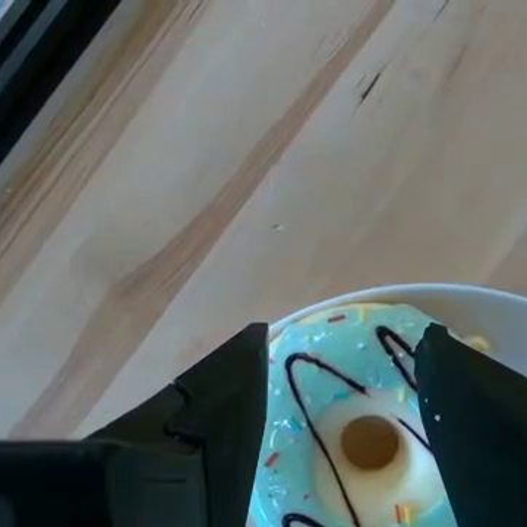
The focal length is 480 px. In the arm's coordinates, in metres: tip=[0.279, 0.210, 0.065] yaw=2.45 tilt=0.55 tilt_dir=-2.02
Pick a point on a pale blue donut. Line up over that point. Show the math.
Pale blue donut: at (350, 438)
Where the gripper would land: (350, 350)
Offset right in the picture: about 0.000 m
Offset up in the picture: about -0.020 m
Picture right, in the arm's axes = (cos(yaw), sin(yaw)) = (cos(2.45), sin(2.45)) = (-0.770, 0.638)
Picture up, in the arm's axes = (-sin(yaw), cos(yaw)) = (-0.638, -0.770)
Move = offset right * picture right + offset up * picture up = 0.000 * (-0.770, 0.638) + (-0.020) * (-0.638, -0.770) = (0.013, 0.015) m
Target = tip + move = (0.279, 0.210) + (0.013, 0.015) = (0.292, 0.225) m
Length of the move = sqrt(0.013^2 + 0.015^2) = 0.01985 m
Lined up already (within 0.02 m)? 0.01985 < 0.02, so yes
